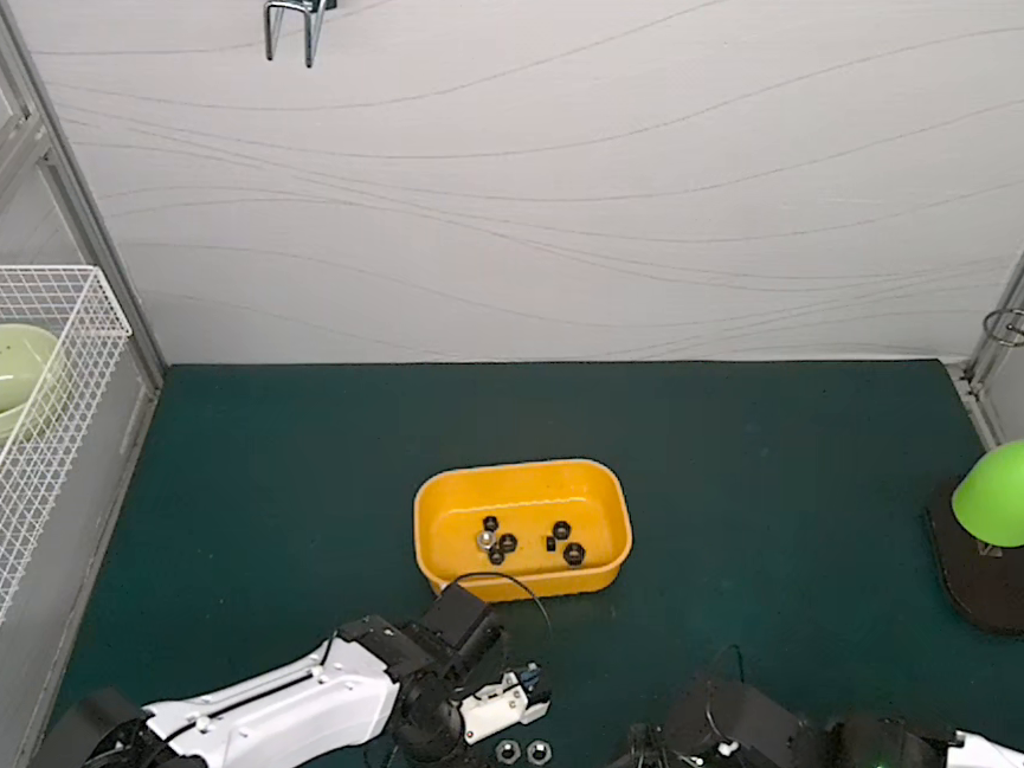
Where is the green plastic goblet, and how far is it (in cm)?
(1009, 496), 80.1 cm
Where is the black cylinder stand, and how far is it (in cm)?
(1006, 587), 100.1 cm
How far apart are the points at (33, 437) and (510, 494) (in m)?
0.545
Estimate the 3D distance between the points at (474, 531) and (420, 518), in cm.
7.8
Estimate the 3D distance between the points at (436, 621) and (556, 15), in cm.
60.9
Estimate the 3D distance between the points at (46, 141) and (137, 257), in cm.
18.4
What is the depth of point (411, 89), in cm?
93.3
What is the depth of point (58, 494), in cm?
70.1
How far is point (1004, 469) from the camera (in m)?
0.799
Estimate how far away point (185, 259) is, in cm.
111.3
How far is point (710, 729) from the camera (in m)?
0.540
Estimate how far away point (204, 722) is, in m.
0.493
